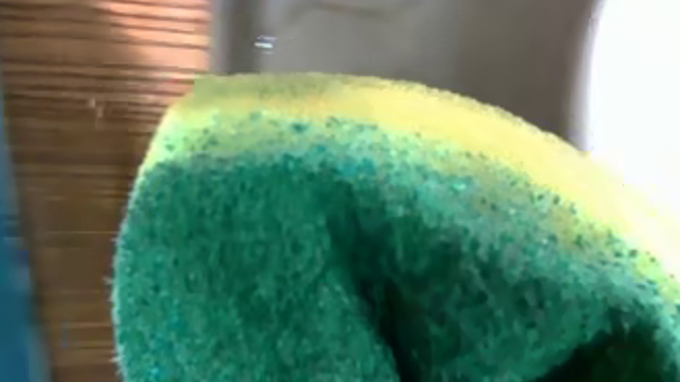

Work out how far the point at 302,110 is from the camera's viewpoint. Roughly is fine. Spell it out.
three inches

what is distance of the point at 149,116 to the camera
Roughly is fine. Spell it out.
seven inches

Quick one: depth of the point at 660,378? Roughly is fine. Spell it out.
two inches

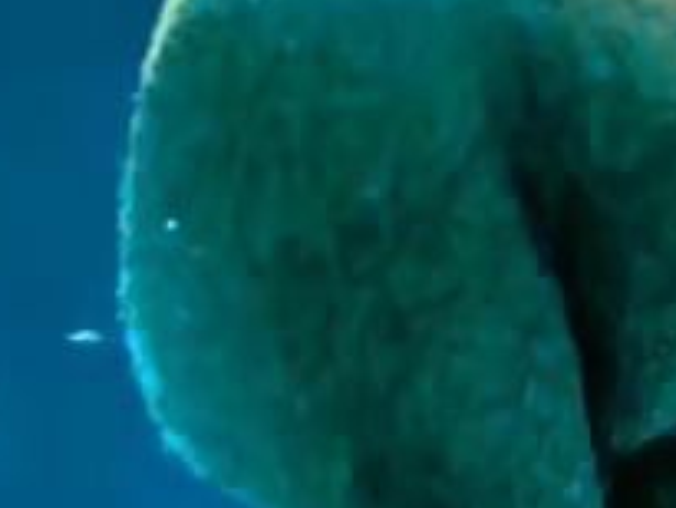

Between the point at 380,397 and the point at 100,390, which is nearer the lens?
the point at 380,397

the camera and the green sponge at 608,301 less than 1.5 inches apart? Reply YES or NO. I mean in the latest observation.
NO

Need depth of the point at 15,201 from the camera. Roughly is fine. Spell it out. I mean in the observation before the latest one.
six inches

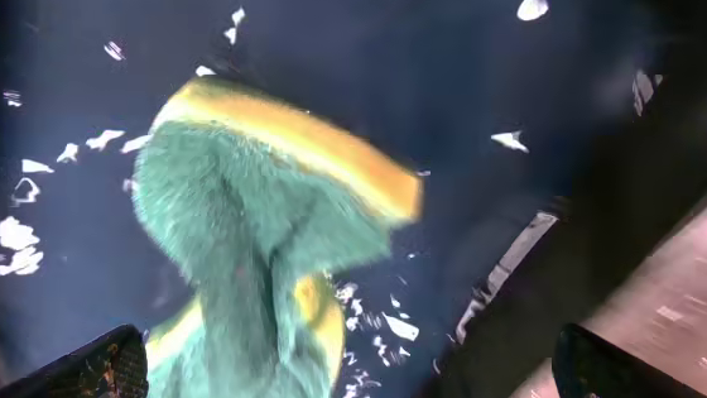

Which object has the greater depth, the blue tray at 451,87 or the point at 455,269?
the point at 455,269

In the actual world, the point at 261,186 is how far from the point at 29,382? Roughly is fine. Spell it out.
three inches

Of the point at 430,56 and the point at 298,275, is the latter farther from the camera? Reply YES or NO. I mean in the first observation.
NO

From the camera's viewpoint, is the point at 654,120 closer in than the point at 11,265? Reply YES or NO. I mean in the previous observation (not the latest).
YES

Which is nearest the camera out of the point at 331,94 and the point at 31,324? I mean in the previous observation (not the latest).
the point at 331,94

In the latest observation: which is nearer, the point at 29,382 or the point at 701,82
the point at 29,382

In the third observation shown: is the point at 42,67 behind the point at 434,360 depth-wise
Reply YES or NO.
NO

